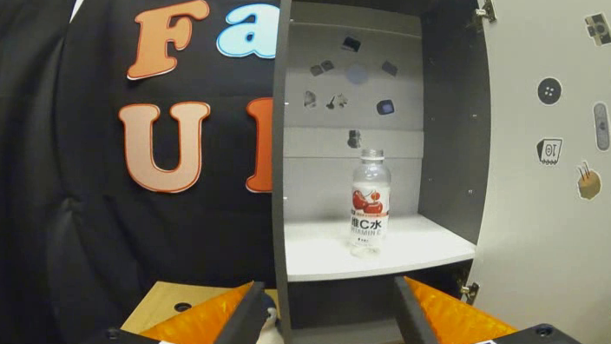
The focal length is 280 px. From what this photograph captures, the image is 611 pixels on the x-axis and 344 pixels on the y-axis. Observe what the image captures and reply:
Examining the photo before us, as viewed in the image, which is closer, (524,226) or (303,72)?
(524,226)

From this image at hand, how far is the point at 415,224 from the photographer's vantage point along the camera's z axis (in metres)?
0.609

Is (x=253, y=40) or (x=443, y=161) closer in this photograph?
(x=443, y=161)

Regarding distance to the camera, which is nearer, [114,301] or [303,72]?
[303,72]

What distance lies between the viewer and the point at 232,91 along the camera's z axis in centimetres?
80.3

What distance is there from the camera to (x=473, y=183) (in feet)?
1.531

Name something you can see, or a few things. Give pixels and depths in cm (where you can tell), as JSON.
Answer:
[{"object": "sticker", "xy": [549, 150], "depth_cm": 26.2}, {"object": "open door", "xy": [582, 129]}, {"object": "bottle", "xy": [370, 201], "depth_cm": 43.4}]

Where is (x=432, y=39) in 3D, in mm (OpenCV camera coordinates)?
(320, -383, 579)

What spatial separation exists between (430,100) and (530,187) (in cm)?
40.2

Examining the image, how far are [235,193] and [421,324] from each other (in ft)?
2.586

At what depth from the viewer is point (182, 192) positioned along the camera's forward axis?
0.826 metres

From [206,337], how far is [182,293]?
2.943ft

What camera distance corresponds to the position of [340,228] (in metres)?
0.602

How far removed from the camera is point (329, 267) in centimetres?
41.1

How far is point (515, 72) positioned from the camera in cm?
31.5

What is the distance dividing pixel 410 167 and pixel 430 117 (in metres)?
0.155

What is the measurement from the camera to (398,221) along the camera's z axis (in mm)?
640

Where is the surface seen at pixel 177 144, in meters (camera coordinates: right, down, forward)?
(-0.403, -0.092, 0.803)
